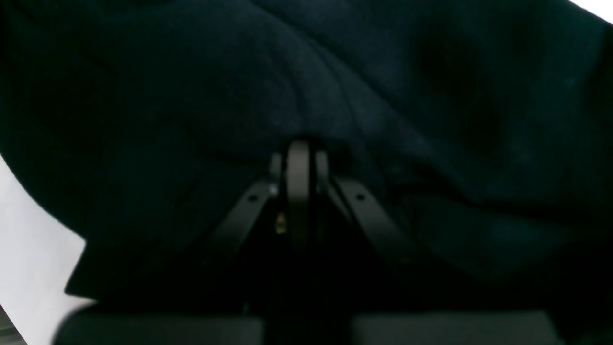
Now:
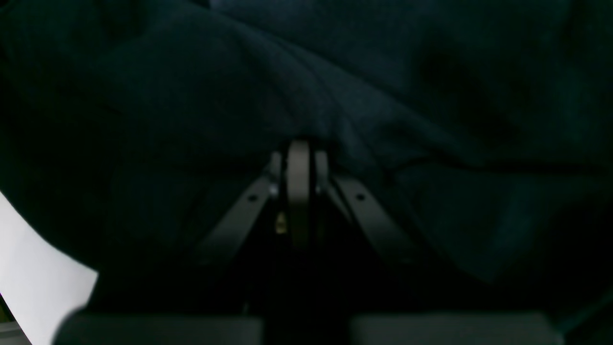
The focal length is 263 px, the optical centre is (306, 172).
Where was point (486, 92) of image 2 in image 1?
[433, 73]
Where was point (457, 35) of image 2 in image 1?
[407, 17]
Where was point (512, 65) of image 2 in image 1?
[457, 47]
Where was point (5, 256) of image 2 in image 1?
out of view
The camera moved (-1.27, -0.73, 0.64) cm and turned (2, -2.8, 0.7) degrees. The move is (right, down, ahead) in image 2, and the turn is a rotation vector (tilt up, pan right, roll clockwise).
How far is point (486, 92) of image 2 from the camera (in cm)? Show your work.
Match in image 1: (433, 73)
Lens distortion: small
Corrected for the turn = (433, 73) rotated by (-2, 2.8, -0.7) degrees = (446, 79)
Parallax in x = 446 − 486 = -40 px
Pixels from centre = 446 − 306 = 140 px
Depth = (focal length × move right − pixels from centre × move ahead) ÷ parallax = (263 × (-1.27) − 140 × 0.64) ÷ (-40) = (-334.01 − 89.6) ÷ (-40) = -423.61 ÷ (-40) = 10.6 cm
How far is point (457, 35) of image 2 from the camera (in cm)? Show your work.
Match in image 1: (407, 17)
Lens distortion: small
Corrected for the turn = (407, 17) rotated by (-2, 2.8, -0.7) degrees = (418, 25)
Parallax in x = 418 − 457 = -39 px
Pixels from centre = 418 − 306 = 112 px
Depth = (focal length × move right − pixels from centre × move ahead) ÷ parallax = (263 × (-1.27) − 112 × 0.64) ÷ (-39) = (-334.01 − 71.68) ÷ (-39) = -405.69 ÷ (-39) = 10.4 cm
